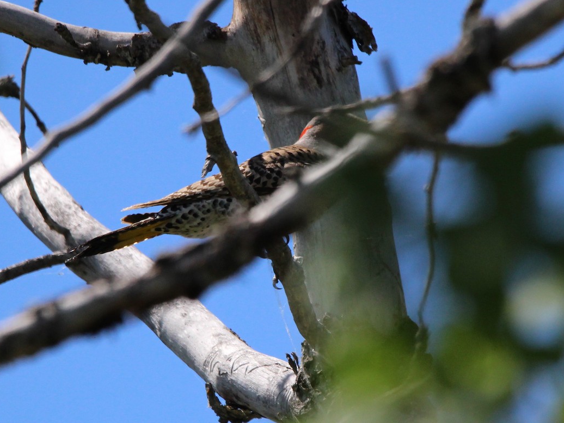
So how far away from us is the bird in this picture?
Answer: Approx. 89.1 cm
